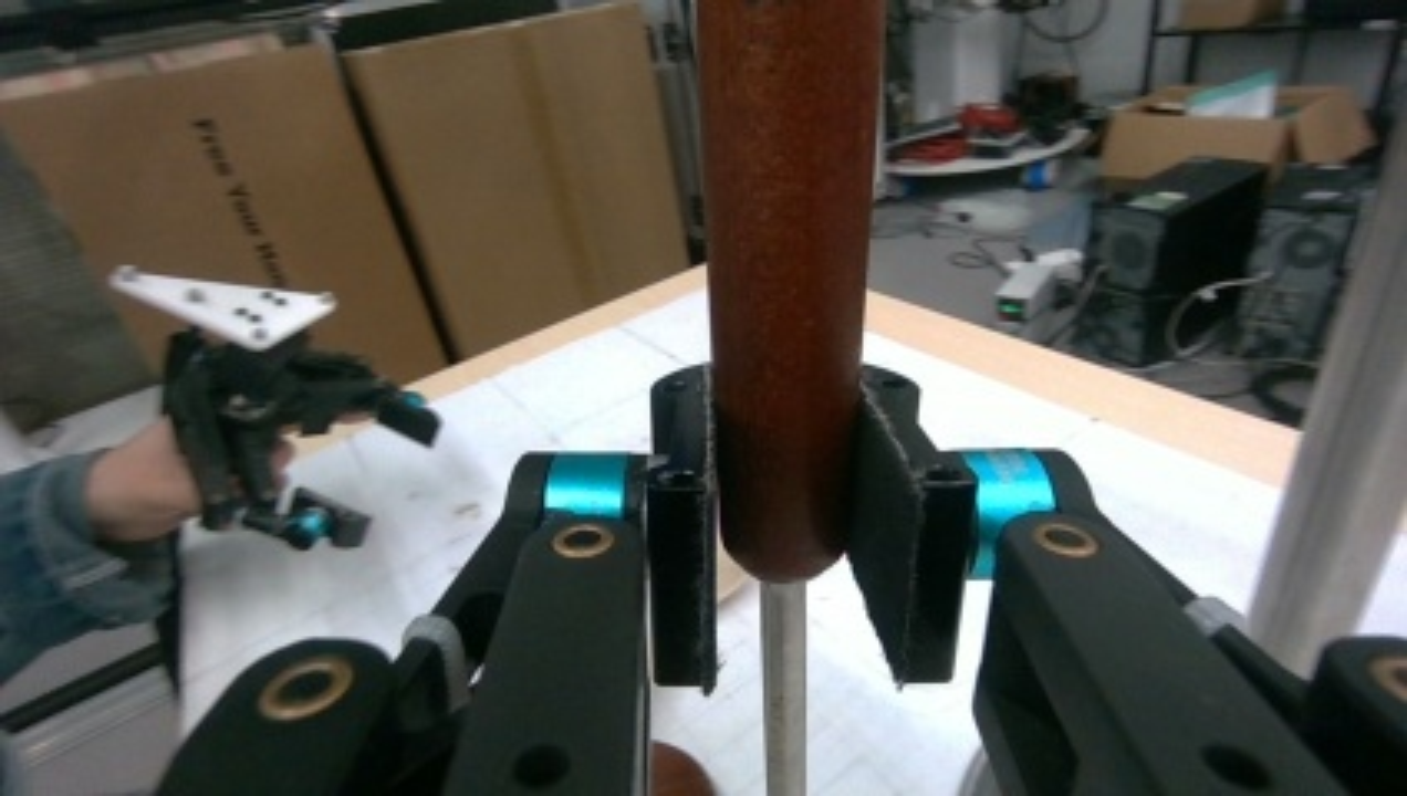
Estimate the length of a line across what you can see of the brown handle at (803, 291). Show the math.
True span ≈ 1.7 cm
Endpoints: (711, 291), (861, 291)
Span in pixels = 861 - 711 = 150 px
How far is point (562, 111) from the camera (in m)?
1.91
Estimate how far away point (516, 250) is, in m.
1.96
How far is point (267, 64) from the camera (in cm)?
160.2
